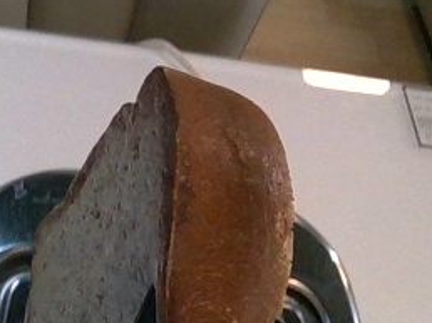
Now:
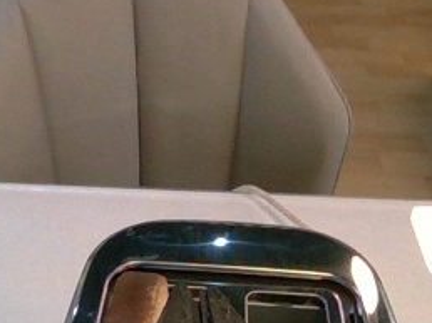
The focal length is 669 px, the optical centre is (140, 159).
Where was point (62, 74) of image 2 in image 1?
out of view
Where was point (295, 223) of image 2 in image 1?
hidden
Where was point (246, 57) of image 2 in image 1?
out of view
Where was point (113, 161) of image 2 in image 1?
out of view
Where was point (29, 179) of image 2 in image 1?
out of view
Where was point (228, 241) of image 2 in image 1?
hidden
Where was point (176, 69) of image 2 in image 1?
out of view
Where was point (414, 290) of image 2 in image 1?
[333, 189]
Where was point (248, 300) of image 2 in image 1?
out of view
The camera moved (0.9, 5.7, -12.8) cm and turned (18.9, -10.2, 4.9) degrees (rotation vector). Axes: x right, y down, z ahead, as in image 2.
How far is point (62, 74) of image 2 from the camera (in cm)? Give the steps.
In image 1: out of view, so can't triangulate
Estimated depth ≈ 85.5 cm
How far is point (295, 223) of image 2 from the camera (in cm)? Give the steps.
In image 1: hidden, so can't triangulate
Estimated depth ≈ 65.4 cm
